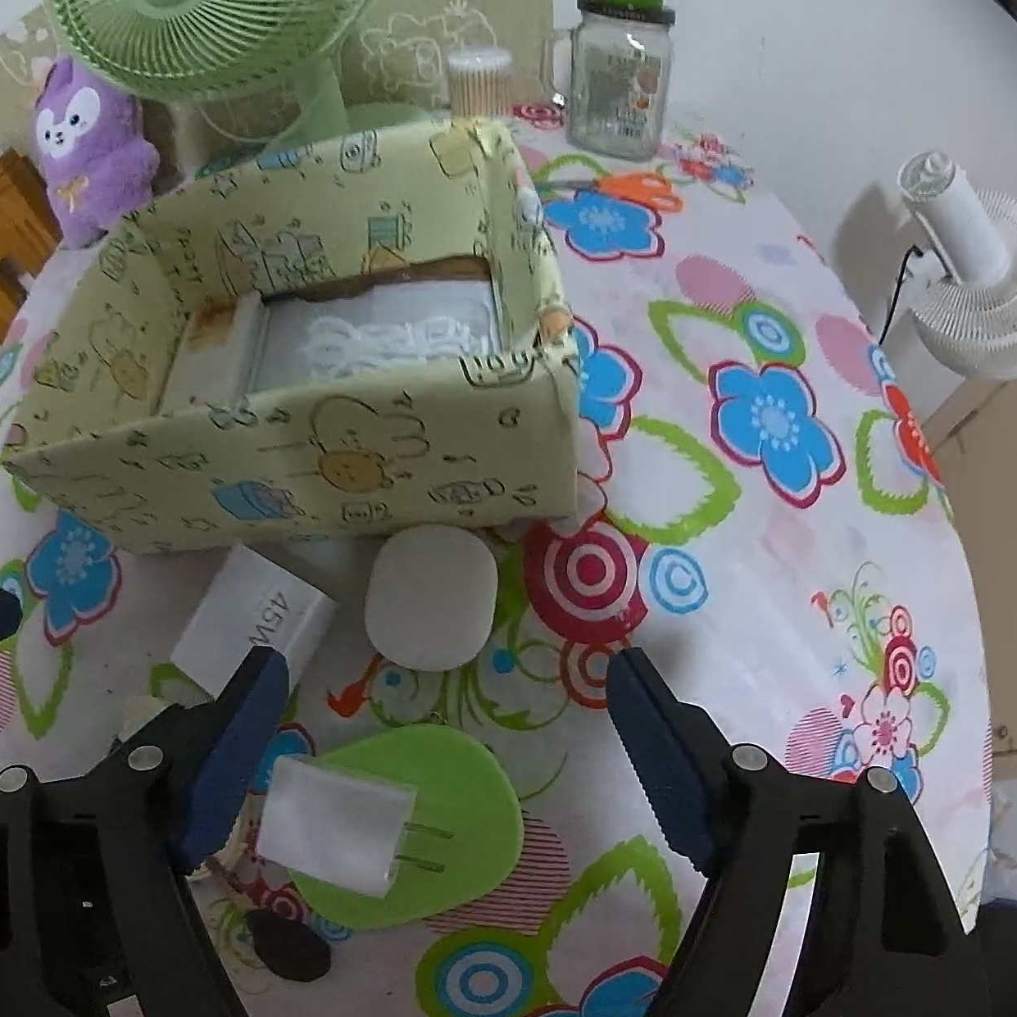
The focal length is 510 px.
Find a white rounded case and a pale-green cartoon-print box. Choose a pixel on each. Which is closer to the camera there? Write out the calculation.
White rounded case: at (435, 606), depth ~ 17.7 cm
Pale-green cartoon-print box: at (328, 452), depth ~ 13.1 cm
Depths: 13.1 < 17.7
Closer: pale-green cartoon-print box
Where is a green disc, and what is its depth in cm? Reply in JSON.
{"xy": [450, 832], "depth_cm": 15.3}
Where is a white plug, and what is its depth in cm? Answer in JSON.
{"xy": [338, 817], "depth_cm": 13.6}
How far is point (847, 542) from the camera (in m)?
0.180
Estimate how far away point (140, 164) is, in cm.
30.5
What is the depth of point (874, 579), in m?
0.172
